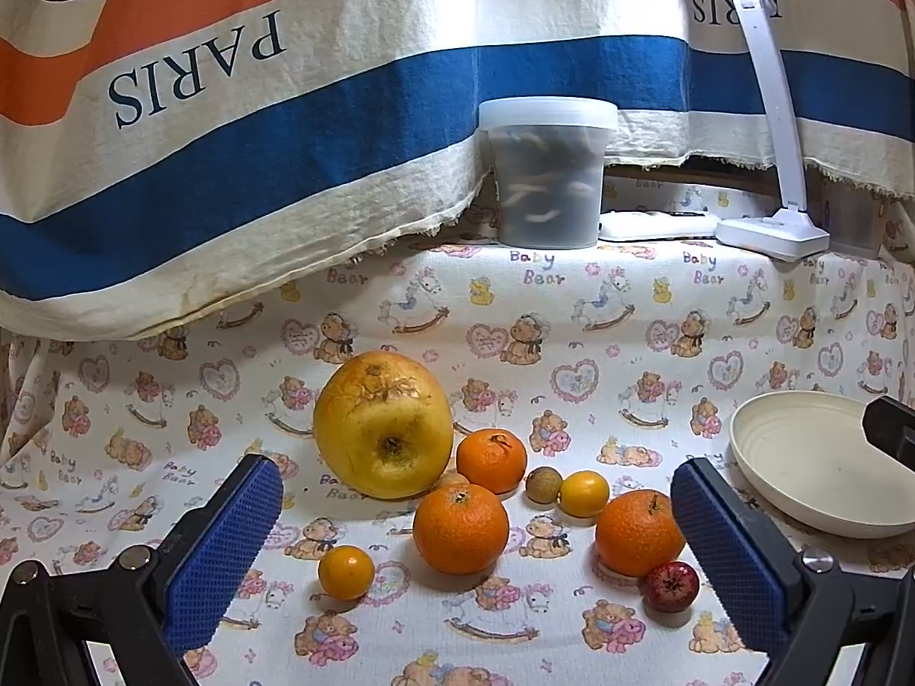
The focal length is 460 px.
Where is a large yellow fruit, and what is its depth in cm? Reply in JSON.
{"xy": [382, 415], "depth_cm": 24.5}
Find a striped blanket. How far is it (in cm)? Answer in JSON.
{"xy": [227, 55], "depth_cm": 22.3}
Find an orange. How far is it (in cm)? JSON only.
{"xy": [460, 524], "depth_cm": 20.8}
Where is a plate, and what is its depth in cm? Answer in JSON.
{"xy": [798, 445], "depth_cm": 29.0}
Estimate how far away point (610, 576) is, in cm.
20.7
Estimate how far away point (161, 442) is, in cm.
29.9
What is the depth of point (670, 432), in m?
0.33
